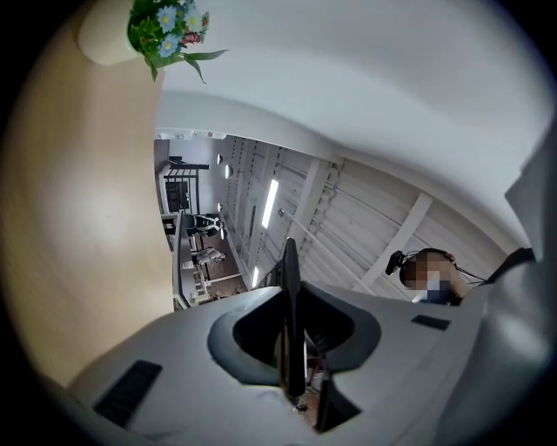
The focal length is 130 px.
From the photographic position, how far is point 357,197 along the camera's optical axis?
74.02 inches

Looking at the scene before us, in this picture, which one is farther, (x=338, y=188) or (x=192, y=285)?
(x=338, y=188)

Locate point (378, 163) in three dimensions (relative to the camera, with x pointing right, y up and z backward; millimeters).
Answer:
(1019, 635, -1245)

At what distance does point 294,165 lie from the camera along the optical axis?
9.527 feet

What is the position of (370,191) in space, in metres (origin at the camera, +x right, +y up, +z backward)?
(1.197, 0.408, -1.704)

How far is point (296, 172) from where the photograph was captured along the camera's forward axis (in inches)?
113.06

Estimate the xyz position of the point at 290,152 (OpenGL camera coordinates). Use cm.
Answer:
(4.8, 161.5, -297.3)

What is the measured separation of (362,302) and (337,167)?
2.359 meters

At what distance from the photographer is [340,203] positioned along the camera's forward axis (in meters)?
2.125

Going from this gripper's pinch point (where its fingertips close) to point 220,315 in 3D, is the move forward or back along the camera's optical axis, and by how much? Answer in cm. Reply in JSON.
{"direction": "back", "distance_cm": 5.4}

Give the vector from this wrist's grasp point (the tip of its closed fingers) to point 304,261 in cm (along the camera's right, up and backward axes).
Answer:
(37.9, -98.3, -295.3)

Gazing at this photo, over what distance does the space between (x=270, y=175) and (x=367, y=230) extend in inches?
114.22

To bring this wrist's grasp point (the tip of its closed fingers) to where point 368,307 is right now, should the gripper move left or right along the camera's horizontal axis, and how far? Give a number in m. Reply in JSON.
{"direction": "right", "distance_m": 0.035}

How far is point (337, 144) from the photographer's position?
1527mm

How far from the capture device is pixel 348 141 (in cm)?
117.0

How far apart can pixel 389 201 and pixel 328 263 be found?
1604mm

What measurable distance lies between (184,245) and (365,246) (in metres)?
2.415

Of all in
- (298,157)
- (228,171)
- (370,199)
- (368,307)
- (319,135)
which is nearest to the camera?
(368,307)

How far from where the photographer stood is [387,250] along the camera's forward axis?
1.318 m

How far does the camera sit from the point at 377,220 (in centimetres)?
166.2

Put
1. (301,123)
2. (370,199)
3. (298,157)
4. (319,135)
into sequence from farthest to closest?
(298,157) > (370,199) > (319,135) > (301,123)

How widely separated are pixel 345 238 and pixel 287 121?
75.19 inches

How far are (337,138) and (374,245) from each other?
154.2 cm

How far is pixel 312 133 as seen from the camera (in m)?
1.318

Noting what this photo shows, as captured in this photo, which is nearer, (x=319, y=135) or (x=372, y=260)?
(x=319, y=135)

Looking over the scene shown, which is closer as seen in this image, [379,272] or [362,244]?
[379,272]

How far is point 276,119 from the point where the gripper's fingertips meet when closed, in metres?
1.348
